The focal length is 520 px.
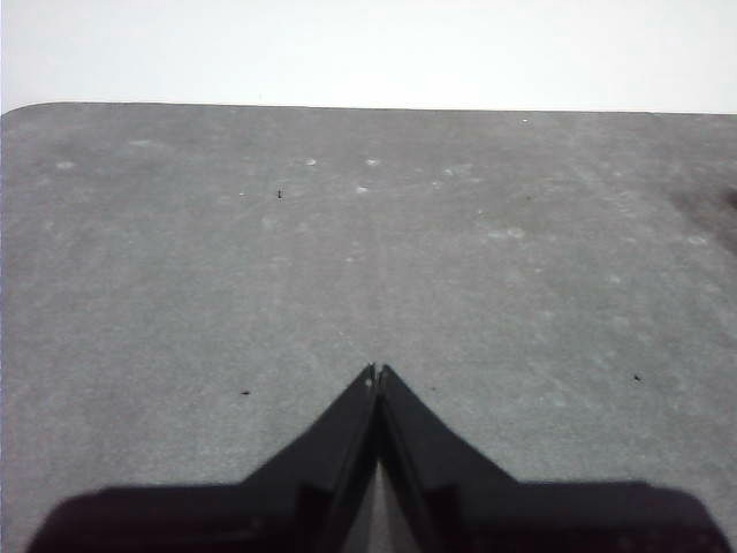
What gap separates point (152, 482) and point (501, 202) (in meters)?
0.368

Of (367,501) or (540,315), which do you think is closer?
(367,501)

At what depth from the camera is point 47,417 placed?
25.5 cm

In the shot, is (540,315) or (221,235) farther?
(221,235)

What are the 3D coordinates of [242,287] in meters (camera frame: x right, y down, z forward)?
(-0.091, 0.007, 0.352)

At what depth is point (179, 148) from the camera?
1.821 feet

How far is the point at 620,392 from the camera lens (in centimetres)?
28.8

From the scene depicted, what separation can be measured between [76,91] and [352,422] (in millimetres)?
723

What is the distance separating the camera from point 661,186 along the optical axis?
53.1 cm

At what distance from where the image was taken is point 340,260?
15.19 inches

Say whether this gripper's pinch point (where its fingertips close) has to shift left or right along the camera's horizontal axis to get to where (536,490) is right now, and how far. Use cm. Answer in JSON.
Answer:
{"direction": "right", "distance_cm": 1.7}

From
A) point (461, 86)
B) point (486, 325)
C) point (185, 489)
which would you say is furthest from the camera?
point (461, 86)

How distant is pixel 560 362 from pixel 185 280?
24.6cm

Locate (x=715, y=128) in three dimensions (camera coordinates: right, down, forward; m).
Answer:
(0.452, -0.199, 0.701)

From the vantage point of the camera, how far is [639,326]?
337 mm

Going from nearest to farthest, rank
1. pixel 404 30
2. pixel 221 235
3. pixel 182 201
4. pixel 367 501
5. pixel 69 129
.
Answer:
pixel 367 501 < pixel 221 235 < pixel 182 201 < pixel 69 129 < pixel 404 30

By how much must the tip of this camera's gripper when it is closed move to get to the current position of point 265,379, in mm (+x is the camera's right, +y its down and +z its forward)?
(-60, 28, 150)

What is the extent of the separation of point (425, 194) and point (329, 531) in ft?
1.431

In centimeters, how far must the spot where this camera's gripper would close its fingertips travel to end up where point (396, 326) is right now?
19.3

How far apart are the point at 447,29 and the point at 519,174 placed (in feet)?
0.800

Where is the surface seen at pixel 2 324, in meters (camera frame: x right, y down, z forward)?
(-0.221, 0.028, 0.310)

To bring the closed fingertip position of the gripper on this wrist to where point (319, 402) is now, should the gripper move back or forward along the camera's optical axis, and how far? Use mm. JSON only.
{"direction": "forward", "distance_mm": 139}

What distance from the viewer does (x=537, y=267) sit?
1.284 ft

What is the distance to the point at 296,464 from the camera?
8.4cm

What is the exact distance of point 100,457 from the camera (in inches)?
9.35

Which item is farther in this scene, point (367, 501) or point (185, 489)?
point (367, 501)

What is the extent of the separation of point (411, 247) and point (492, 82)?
398 millimetres
